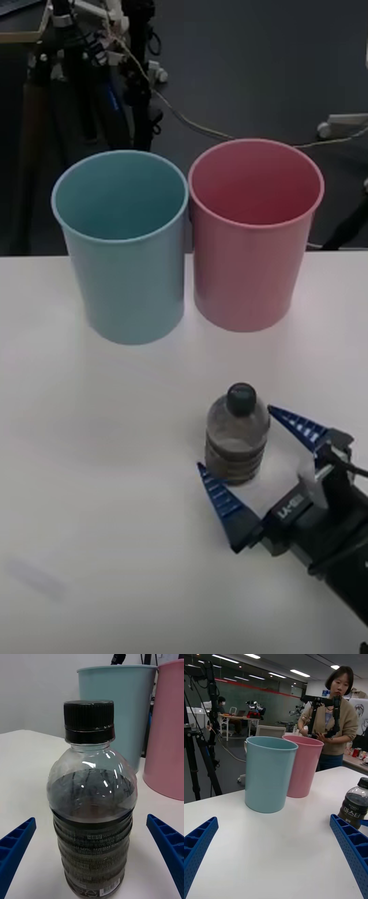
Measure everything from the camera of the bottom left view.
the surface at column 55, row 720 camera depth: 157.3 centimeters
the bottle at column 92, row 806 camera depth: 8.9 centimeters
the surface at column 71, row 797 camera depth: 9.0 centimeters
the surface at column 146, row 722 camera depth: 31.5 centimeters
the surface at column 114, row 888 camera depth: 14.7 centimeters
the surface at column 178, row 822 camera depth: 24.1 centimeters
